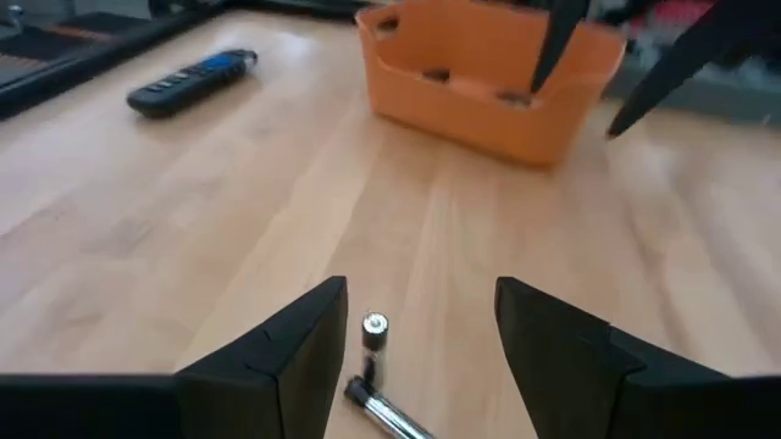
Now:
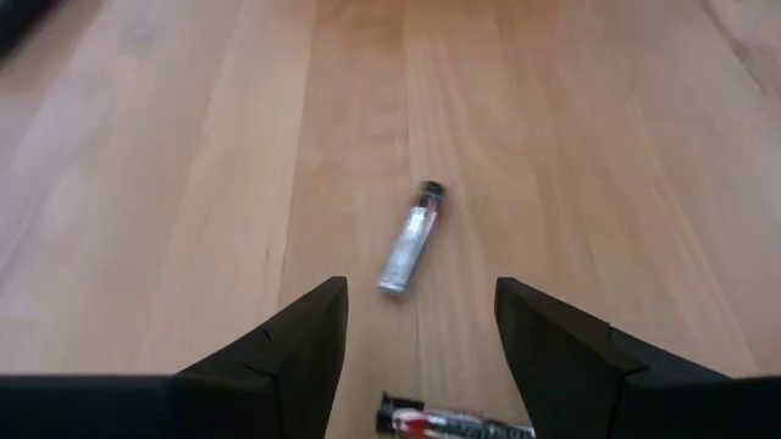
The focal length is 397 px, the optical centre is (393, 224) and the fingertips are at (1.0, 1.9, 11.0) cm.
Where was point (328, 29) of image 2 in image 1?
[383, 164]
